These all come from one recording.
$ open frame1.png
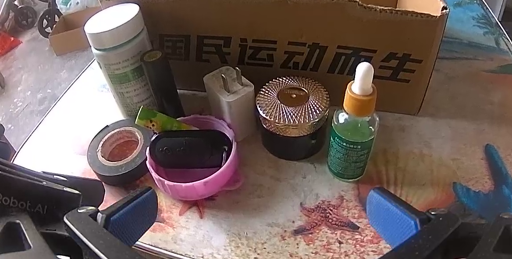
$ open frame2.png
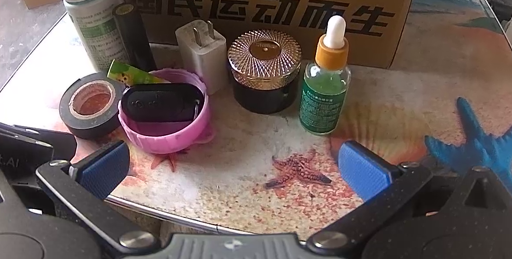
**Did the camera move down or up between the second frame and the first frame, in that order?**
up

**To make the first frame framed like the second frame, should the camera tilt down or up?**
down

